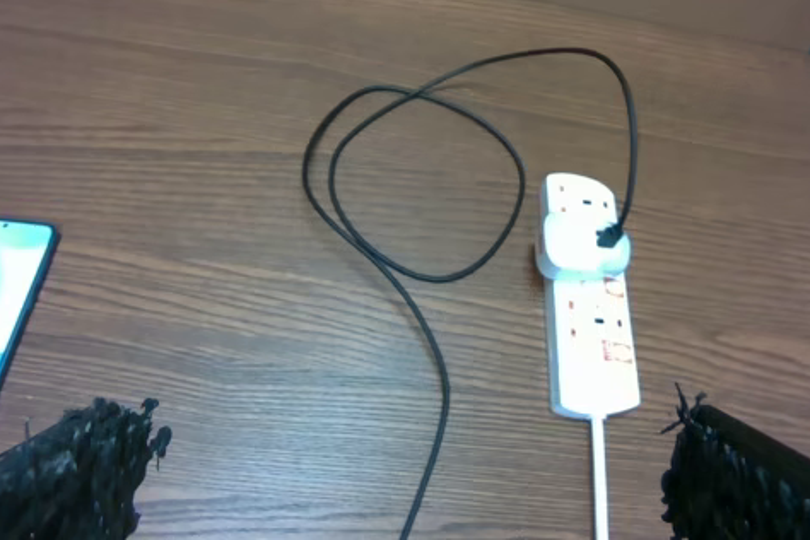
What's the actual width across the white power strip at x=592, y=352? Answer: Roughly 6.6 centimeters
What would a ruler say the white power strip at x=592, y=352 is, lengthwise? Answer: Roughly 10.4 centimeters
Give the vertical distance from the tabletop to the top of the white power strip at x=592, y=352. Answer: Roughly 2.5 centimeters
